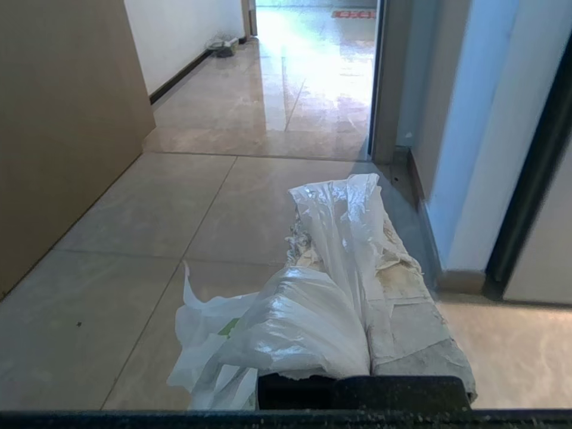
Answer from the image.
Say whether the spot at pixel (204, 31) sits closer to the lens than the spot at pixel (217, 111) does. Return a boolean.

false

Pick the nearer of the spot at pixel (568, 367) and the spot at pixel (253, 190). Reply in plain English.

Pretty sure it's the spot at pixel (568, 367).

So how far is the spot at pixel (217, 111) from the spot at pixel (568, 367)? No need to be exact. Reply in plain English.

I get 1.8 meters.

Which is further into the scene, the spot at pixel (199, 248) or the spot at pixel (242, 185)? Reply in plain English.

I think the spot at pixel (242, 185).

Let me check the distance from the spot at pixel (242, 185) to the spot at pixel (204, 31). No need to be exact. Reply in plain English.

Best guess: 1.9 meters.

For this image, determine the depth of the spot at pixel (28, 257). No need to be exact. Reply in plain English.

Roughly 1.1 meters.

